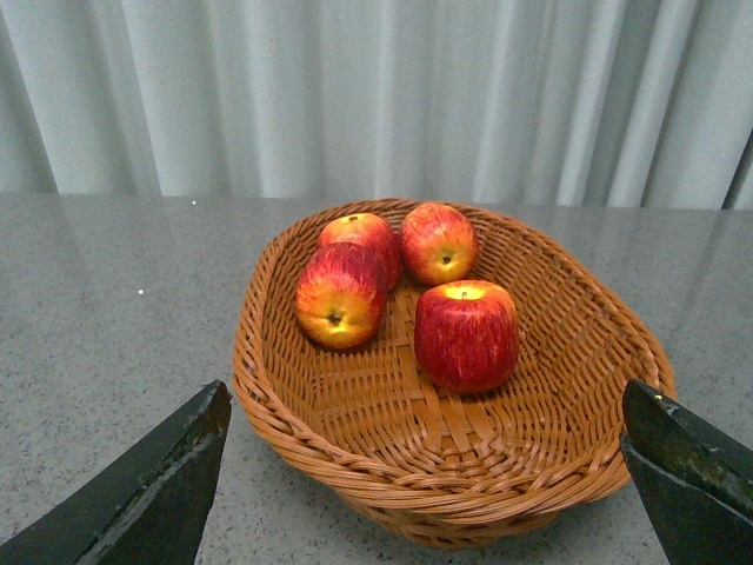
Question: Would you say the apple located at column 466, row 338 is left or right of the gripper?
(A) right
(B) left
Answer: A

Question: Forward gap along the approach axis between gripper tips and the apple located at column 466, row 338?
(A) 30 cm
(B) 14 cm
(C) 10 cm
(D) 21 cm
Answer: B

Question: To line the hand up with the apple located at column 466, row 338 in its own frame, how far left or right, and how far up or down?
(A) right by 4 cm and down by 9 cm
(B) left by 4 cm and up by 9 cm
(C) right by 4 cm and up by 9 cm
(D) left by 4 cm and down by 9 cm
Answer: A

